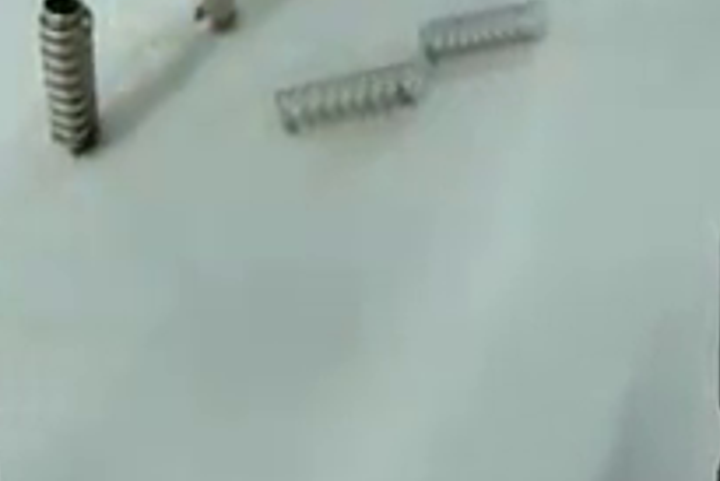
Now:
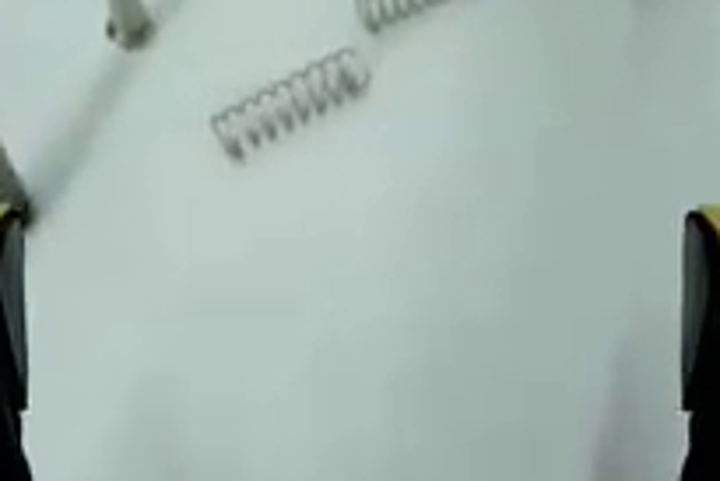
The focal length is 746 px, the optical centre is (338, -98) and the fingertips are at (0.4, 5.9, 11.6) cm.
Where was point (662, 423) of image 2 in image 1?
[686, 434]
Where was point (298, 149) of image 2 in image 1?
[354, 140]
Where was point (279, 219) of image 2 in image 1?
[325, 191]
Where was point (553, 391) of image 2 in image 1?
[571, 403]
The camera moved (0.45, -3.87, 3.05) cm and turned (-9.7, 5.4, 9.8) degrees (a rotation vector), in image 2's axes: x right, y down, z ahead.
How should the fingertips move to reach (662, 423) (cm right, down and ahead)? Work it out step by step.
Match in image 1: (686, 434)
Lens distortion: too large to triangulate
Depth ≈ 15.4 cm
Right of the camera ≈ 9.0 cm
Down from the camera ≈ 14.4 cm
From the fingertips = (right, down, depth) - fingertips = (9.0, 14.4, 15.4) - (0.4, 5.9, 11.6) = (8.6, 8.5, 3.8) cm
Between the fingers? no
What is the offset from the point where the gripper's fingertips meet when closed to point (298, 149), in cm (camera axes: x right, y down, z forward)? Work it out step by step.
Match in image 1: (354, 140)
Lens distortion: small
Corrected for the turn = (354, 140) rotated by (9.7, -5.4, -9.8) degrees = (313, 7)
Disparity in y = 7 - 149 = -142 px
Pixels from centre = 7 - (-98) = 105 px
Depth = (focal length · move down - pixels from centre · move ahead) / disparity = (746 · (-3.87) - 105 · 3.05) / (-142) = (-2887.02 - 320.25) / (-142) = -3207.27 / (-142) = 22.6 cm
Right of the camera ≈ -1.2 cm
Down from the camera ≈ 7.8 cm
From the fingertips = (right, down, depth) - fingertips = (-1.2, 7.8, 22.6) - (0.4, 5.9, 11.6) = (-1.6, 1.9, 11.0) cm
Between the fingers? no
